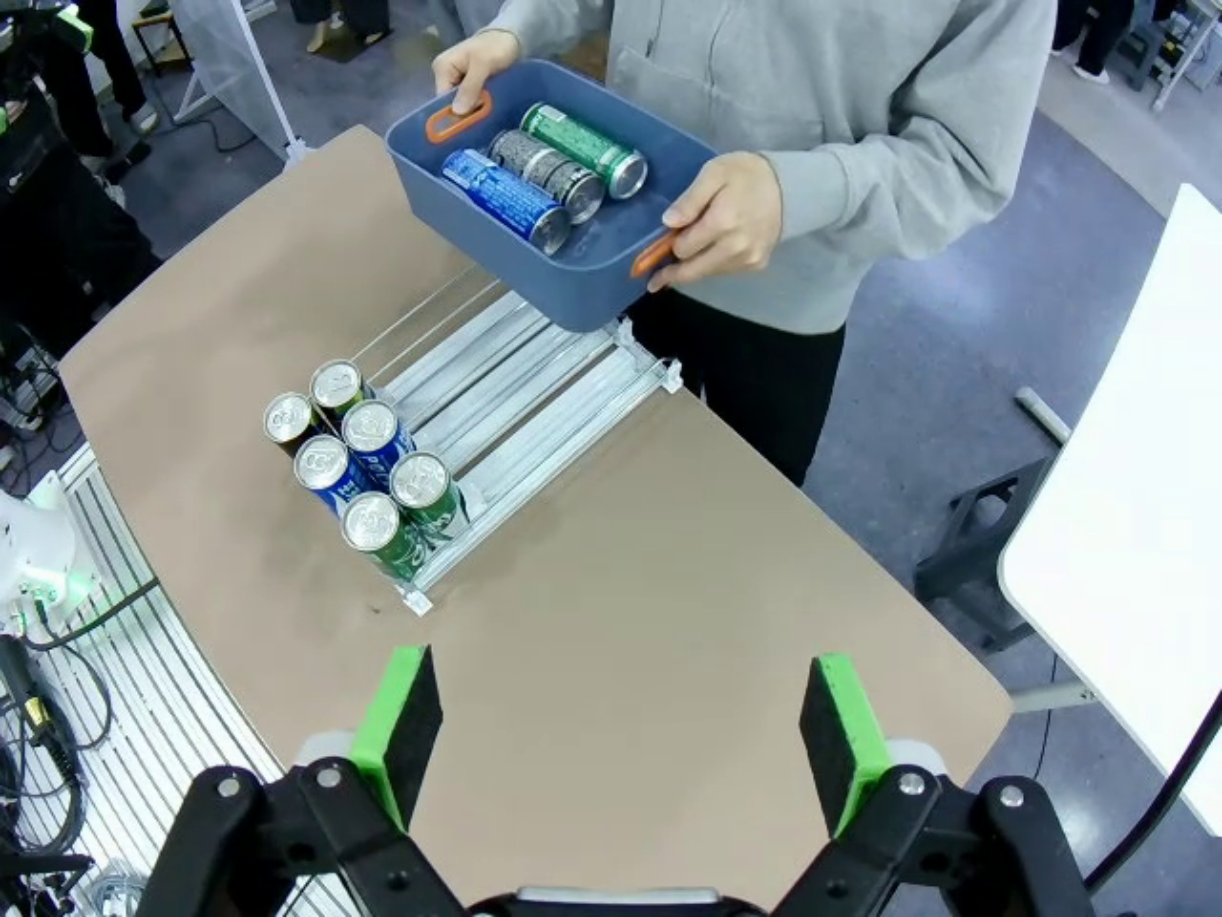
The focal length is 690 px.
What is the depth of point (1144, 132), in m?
2.383
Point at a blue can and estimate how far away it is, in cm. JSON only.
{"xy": [499, 191], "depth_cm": 55.4}
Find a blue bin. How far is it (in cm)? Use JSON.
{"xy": [596, 276], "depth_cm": 50.0}
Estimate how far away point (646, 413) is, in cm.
75.2
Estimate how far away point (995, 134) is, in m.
0.477
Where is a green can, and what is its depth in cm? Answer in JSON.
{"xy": [379, 533], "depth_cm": 55.2}
